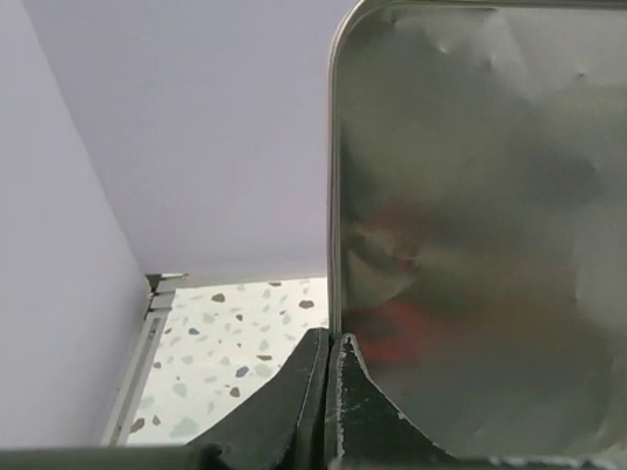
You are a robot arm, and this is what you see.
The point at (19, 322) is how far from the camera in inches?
19.8 in

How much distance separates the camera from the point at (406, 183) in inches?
5.7 in

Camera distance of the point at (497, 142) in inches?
5.8 in

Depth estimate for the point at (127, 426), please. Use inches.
22.1 in

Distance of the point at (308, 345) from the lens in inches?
5.0 in

